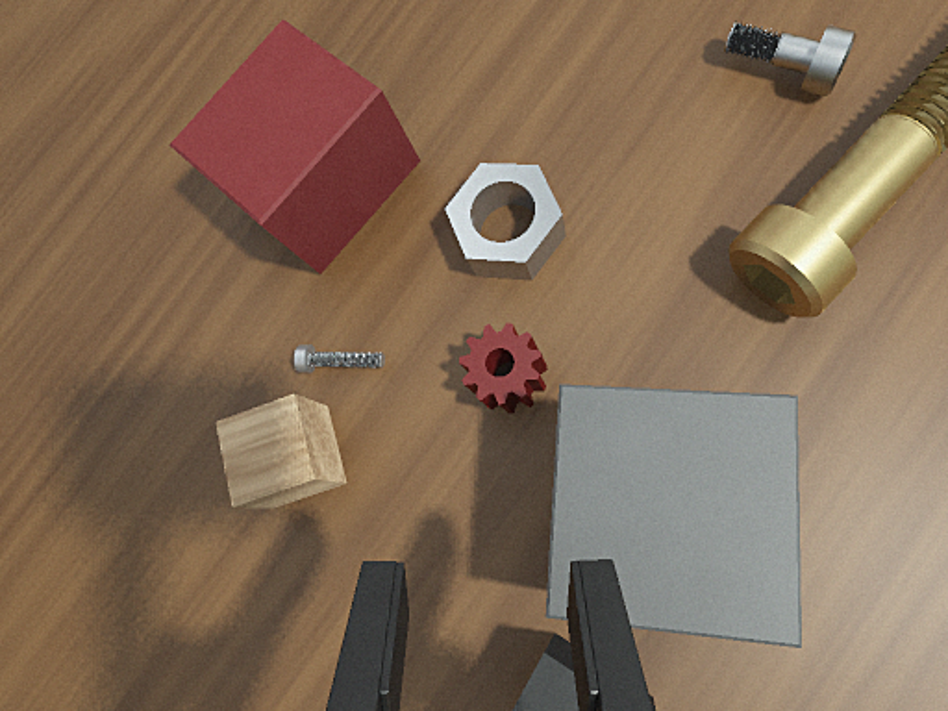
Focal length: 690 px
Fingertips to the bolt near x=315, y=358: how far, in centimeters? 12.5
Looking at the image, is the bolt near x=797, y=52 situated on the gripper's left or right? right
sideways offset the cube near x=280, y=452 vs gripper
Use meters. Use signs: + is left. +0.059
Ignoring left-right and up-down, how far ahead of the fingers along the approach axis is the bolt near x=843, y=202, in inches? 3.9
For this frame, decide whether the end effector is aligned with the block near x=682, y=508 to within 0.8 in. Nope
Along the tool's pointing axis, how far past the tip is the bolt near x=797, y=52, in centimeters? 14.6
